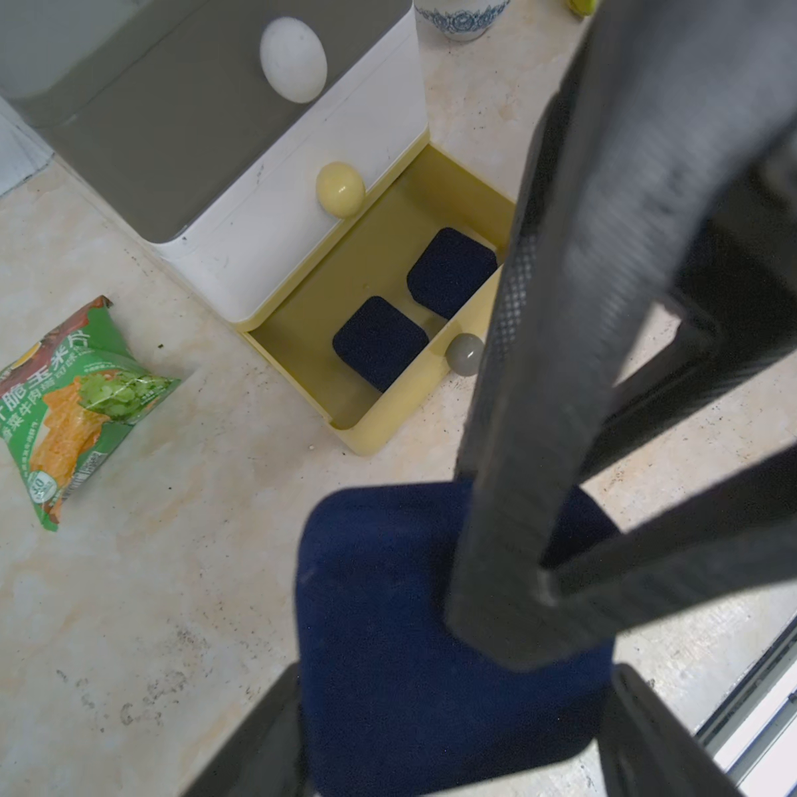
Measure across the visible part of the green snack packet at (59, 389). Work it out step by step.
True size ≈ 9.0 cm
Edge pixels: (28, 351), (110, 452)
Size in the image = √((110 − 28)² + (452 − 351)²) = 130 px
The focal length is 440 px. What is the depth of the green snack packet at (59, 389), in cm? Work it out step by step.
Depth = focal length × true size / size in the image = 440 × 9.0 / 130 = 30.5 cm
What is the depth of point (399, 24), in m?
0.25
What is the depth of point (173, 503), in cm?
33.1
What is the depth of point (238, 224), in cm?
24.2
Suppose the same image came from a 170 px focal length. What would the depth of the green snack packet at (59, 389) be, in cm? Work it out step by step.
Depth = focal length × true size / size in the image = 170 × 9.0 / 130 = 11.8 cm
